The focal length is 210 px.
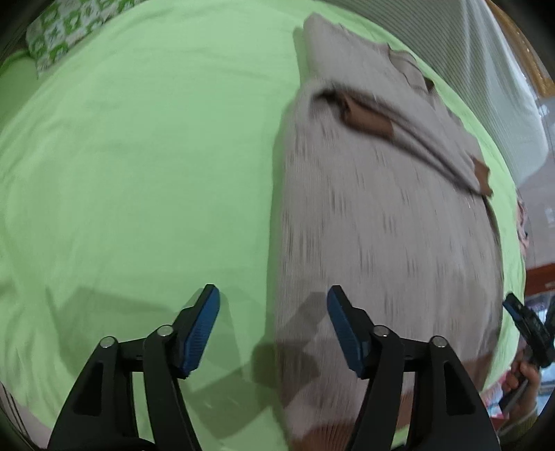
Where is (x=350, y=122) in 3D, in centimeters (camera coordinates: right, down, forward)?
(7.9, -11.4, 18.8)

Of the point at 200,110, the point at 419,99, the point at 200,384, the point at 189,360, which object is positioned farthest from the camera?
the point at 419,99

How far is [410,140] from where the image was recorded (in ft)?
0.689

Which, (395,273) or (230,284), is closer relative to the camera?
(230,284)

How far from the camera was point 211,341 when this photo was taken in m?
0.118

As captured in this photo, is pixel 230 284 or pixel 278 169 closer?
pixel 230 284

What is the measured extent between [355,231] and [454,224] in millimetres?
206

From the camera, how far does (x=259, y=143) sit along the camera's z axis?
0.514 feet

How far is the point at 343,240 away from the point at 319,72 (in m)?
0.193

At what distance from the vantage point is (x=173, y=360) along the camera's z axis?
62 millimetres

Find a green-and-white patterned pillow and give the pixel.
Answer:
[59, 35]

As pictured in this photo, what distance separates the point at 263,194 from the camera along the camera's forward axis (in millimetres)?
149

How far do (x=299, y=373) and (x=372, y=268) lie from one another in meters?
0.100

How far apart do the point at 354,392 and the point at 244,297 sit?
0.409ft

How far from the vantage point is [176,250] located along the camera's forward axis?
0.405ft

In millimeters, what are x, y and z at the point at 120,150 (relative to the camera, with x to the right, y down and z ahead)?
(-117, -64, 123)

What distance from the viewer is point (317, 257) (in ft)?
0.486

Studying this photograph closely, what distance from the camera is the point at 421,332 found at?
16.7cm
